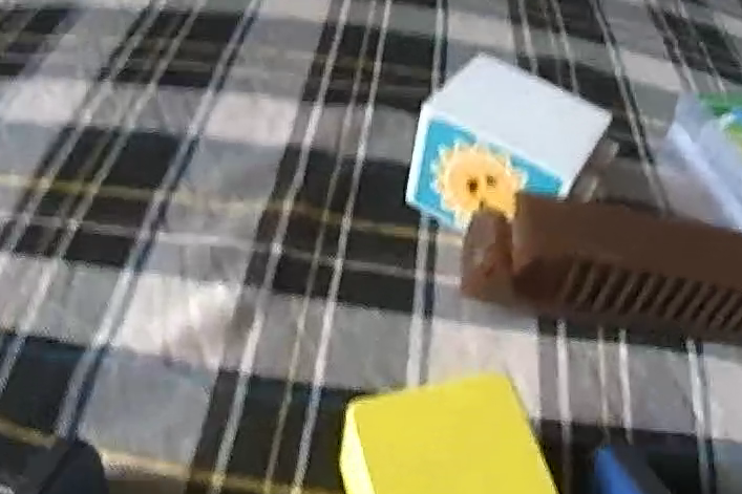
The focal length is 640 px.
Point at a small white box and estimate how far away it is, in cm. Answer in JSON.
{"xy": [497, 134], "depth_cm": 13.8}
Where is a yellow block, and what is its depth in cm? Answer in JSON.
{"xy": [445, 471], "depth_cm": 9.8}
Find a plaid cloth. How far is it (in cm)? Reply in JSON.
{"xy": [78, 168], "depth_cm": 16.7}
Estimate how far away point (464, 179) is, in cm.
15.0
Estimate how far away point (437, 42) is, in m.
0.215
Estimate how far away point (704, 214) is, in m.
0.173
